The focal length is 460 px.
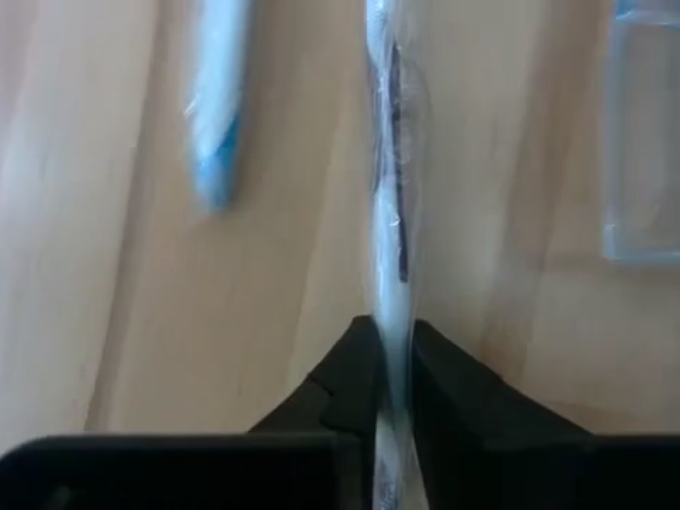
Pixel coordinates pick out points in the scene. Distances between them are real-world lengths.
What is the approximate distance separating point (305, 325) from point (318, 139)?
1.92 inches

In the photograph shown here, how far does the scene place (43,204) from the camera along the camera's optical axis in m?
0.132

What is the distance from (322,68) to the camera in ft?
0.395

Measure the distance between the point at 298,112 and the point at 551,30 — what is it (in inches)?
2.63

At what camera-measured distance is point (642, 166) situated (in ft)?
0.359

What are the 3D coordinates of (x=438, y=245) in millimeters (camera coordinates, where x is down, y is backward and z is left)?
(-2, -115, -25)

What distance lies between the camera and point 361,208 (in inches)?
4.68

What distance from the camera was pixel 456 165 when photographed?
115 millimetres

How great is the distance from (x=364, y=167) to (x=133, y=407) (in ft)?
0.301

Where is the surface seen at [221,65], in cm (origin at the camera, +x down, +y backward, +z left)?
(-4.9, -11.9, 3.0)

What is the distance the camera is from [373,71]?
118 millimetres

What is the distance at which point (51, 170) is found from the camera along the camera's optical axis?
0.431 feet

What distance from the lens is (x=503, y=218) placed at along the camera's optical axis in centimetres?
11.4

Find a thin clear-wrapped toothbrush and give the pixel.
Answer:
[386,213]

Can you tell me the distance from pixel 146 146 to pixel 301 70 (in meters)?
0.048
